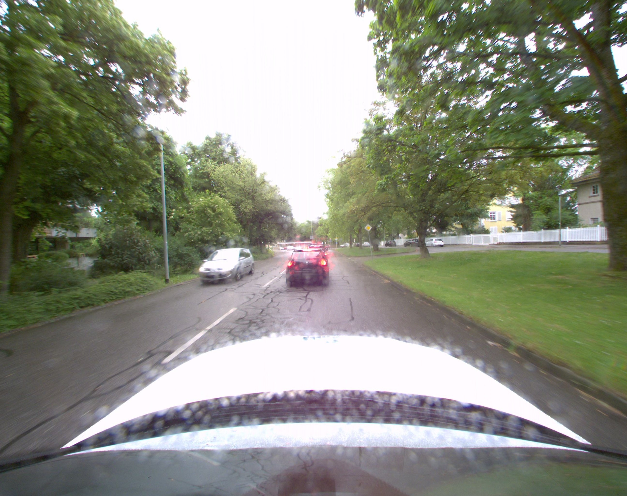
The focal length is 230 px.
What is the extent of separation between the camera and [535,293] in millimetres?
5720

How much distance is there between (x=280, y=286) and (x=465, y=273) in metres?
7.34

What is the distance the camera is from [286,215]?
37526 mm

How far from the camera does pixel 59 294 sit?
6.91 metres

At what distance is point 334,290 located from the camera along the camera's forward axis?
8.23 meters

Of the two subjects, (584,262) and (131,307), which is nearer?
(131,307)

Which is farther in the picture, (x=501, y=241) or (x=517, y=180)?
(x=501, y=241)

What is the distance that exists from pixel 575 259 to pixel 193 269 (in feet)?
65.5

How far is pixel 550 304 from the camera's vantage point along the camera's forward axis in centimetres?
480

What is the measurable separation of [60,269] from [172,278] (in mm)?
5617

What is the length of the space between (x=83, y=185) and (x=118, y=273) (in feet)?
13.5

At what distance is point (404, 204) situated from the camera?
61.7 feet

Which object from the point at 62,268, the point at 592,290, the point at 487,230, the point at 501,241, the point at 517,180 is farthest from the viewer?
the point at 487,230

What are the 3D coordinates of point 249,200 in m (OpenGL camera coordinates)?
(-8.12, 5.40, -27.74)

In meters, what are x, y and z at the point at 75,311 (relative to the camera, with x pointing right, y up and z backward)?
(-6.87, -1.81, -6.66)

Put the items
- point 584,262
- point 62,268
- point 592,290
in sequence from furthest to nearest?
1. point 584,262
2. point 62,268
3. point 592,290

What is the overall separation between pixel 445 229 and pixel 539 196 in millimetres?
23952

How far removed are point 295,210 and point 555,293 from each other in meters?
36.9

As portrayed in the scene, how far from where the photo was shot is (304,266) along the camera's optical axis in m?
8.90

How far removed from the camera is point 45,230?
1223 cm

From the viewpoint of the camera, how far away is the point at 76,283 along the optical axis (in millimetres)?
7629

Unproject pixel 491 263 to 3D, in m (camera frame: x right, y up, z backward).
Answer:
(8.58, -0.84, -11.59)

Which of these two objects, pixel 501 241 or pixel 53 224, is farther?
pixel 501 241
